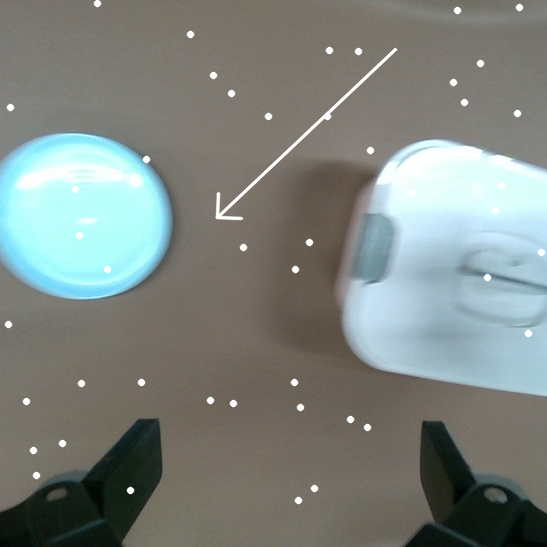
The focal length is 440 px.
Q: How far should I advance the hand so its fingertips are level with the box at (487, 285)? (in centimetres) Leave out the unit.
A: 31.3
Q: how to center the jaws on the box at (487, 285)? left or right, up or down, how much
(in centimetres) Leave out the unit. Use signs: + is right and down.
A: [+19.1, -2.7]
